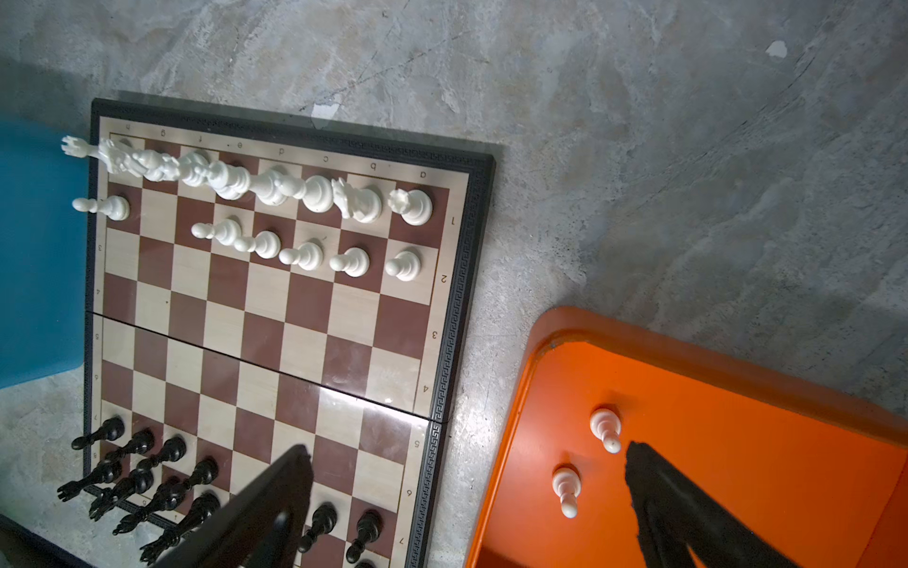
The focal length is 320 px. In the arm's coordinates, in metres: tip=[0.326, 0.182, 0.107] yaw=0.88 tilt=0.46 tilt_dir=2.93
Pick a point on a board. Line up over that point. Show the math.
Board: pixel (304, 344)
Spot straight below the gripper: (500, 358)
Offset right in the image ≈ -0.123 m
Offset up in the image ≈ 0.006 m
Image right, in the arm's axes = (cos(yaw), sin(yaw)) = (cos(0.88), sin(0.88)) = (0.637, 0.771)
Image up, in the arm's axes = (-sin(yaw), cos(yaw)) = (-0.771, 0.637)
Move = offset right × image right + offset up × image up = -0.123 × (0.637, 0.771) + 0.006 × (-0.771, 0.637) = (-0.083, -0.091) m
Target = tip + move = (0.326, 0.182) + (-0.083, -0.091) = (0.243, 0.091) m
Distance to move = √((-0.083)² + (-0.091)²) = 0.123 m
Already lined up (within 0.02 m)? 0.123 ≥ 0.02, so no
